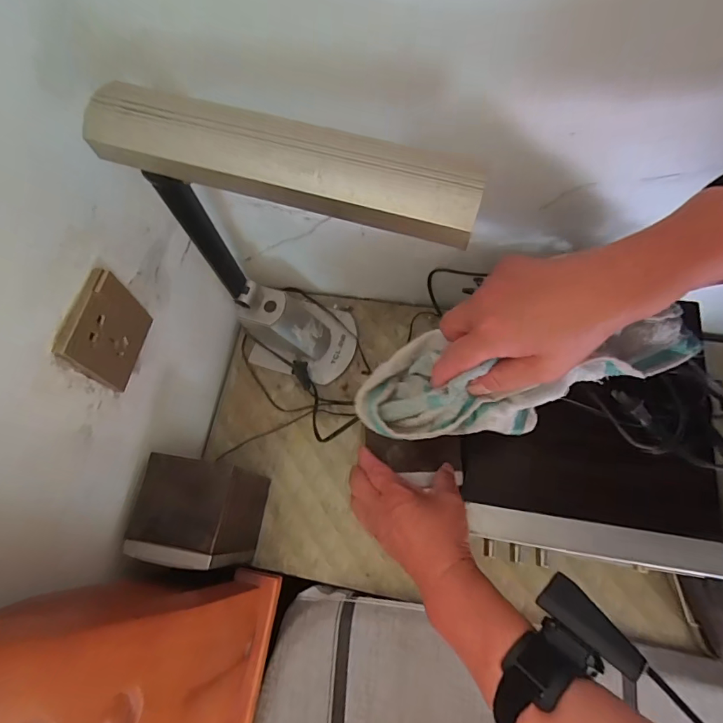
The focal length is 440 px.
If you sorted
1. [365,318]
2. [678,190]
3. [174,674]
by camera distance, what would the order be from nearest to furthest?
[174,674] → [678,190] → [365,318]

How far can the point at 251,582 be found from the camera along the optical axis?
1.550ft

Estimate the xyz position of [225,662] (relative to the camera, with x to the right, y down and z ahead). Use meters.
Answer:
(-0.125, 0.277, 0.397)

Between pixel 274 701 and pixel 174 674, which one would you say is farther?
pixel 274 701

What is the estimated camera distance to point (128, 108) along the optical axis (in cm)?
29.7

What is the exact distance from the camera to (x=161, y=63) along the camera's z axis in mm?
365

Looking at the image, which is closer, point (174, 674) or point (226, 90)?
point (174, 674)

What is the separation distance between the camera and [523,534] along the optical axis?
1.340 feet

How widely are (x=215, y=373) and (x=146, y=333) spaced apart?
0.444 feet

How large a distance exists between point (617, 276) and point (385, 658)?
449mm

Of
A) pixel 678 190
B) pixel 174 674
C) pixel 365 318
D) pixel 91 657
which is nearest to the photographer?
pixel 91 657

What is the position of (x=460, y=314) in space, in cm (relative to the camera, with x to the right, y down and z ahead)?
(7.2, -3.4, 32.0)

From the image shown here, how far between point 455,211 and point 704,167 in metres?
0.279

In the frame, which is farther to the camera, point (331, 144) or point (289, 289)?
point (289, 289)

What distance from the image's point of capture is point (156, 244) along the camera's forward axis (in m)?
0.468

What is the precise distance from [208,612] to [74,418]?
20.4cm

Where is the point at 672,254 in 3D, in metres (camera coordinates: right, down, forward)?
(0.175, -0.060, 0.251)

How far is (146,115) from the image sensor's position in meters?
0.294

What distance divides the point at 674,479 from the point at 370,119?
1.443 ft

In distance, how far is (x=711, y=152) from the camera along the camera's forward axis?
37.1 centimetres

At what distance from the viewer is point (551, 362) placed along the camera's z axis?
281 millimetres

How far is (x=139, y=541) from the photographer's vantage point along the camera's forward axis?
0.445 m

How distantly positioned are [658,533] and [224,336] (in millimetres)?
513
